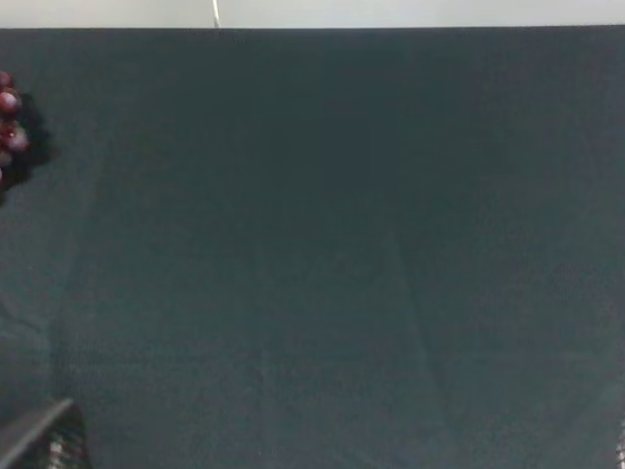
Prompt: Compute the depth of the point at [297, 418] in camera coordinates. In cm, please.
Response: 38.5 centimeters.

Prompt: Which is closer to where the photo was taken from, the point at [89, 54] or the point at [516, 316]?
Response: The point at [516, 316].

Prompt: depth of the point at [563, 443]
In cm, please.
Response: 37.5 centimeters.

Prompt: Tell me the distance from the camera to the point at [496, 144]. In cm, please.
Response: 53.8 centimeters.

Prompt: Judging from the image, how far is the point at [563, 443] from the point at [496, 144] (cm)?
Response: 24.5 centimeters.

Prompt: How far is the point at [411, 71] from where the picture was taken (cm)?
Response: 60.1 centimeters.

